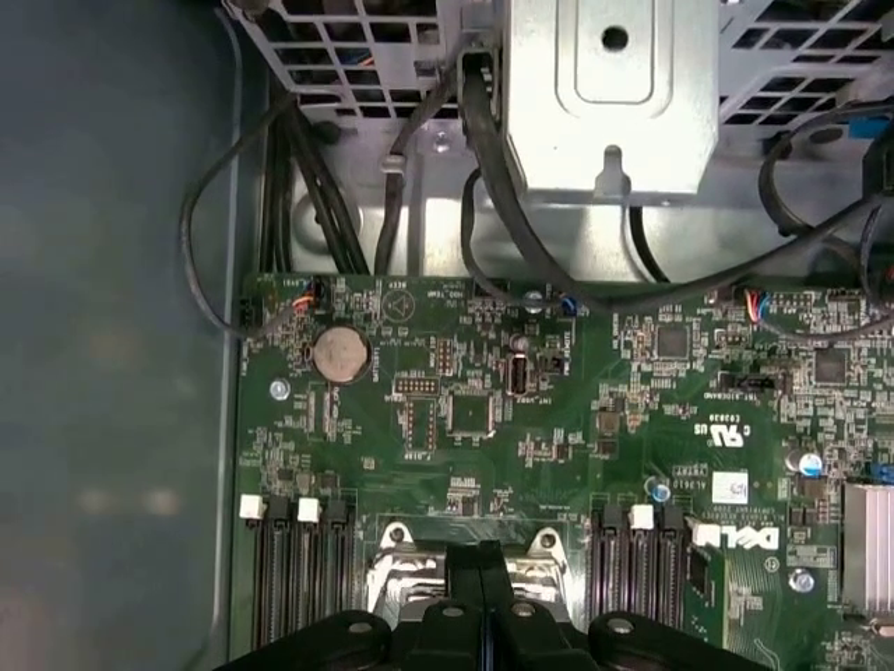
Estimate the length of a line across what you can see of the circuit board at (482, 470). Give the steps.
Real size ≈ 23.3 cm
Edges: (236, 465), (864, 479)
Apparent size = sqrt((864 - 236)^2 + (479 - 465)^2) = 628 px
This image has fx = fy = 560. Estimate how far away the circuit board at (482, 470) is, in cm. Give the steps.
Distance from the camera = focal length * real size / apparent size = 560 * 23.3 / 628 = 20.8 cm
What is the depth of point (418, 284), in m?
0.210
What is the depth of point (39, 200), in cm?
11.3
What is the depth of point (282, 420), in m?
0.210
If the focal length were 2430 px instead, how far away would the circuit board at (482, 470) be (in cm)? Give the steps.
Distance from the camera = focal length * real size / apparent size = 2430 * 23.3 / 628 = 90.2 cm
